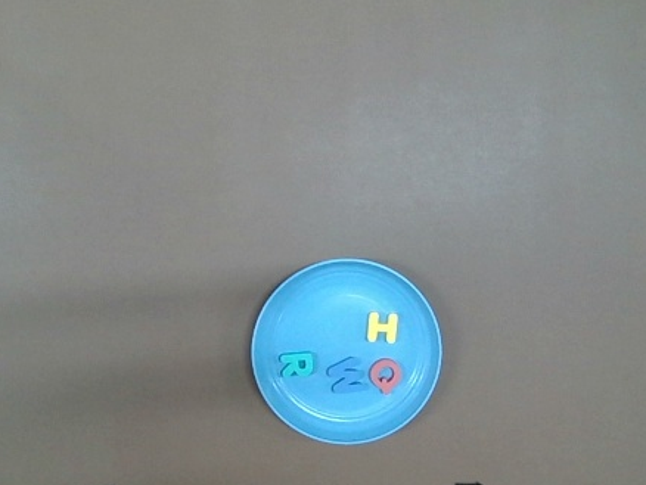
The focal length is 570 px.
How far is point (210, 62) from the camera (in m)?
0.58
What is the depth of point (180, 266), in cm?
60.7
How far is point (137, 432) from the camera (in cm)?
63.0
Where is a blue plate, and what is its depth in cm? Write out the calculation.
Position in the image: (322, 305)
Edges: (251, 351), (443, 351)
Apparent size = 443 - 251 = 192 px
Real size: about 19.9 cm
Depth = focal length * real size / apparent size = 570 * 19.9 / 192 = 59.1 cm
